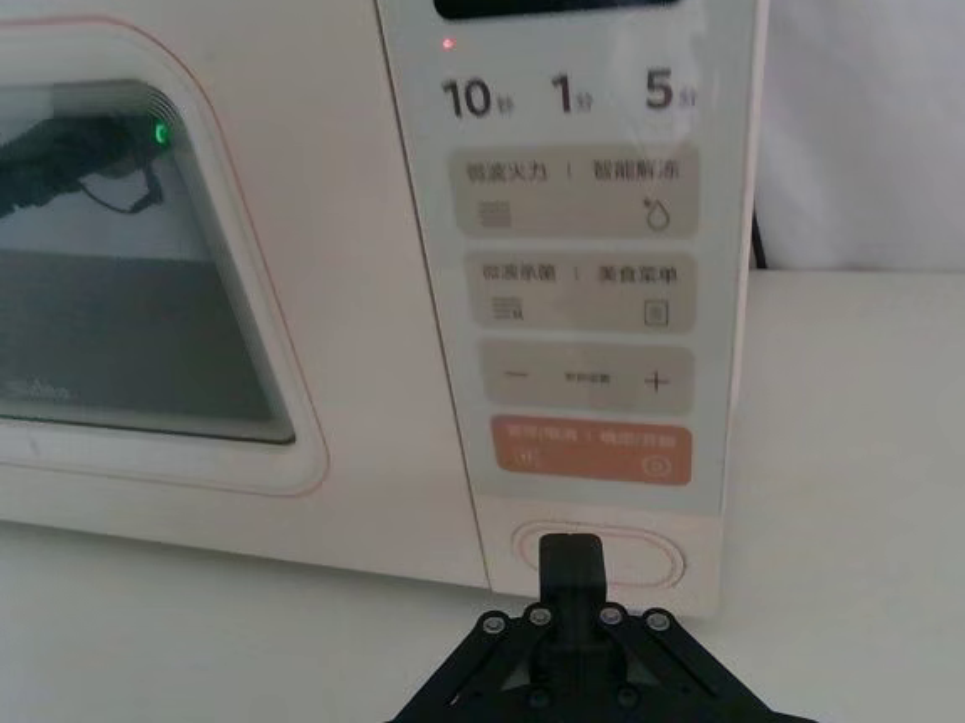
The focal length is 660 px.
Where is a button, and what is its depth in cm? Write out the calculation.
Pixel: (531, 374)
Edges: (484, 374), (692, 381)
Size in pixels = sqrt((692 - 484)^2 + (381 - 374)^2) = 208 px
Actual size ≈ 5.7 cm
Depth = focal length * actual size / size in pixels = 660 * 5.7 / 208 = 18.1 cm
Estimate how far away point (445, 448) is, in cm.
20.8
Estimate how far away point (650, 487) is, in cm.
19.7
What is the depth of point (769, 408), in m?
0.34
